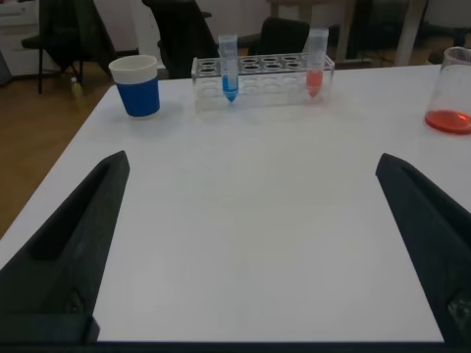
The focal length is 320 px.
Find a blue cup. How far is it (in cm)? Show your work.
Location: (140, 101)
Edge pixels: (132, 56), (136, 116)
Apparent size = √((136 - 132)² + (116 - 56)²) = 60 px
Actual size ≈ 10.2 cm
Distance = focal length · actual size / apparent size = 320 · 10.2 / 60 = 54.4 cm
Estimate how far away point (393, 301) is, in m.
0.266
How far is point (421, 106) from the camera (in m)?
0.536
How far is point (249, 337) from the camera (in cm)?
24.9
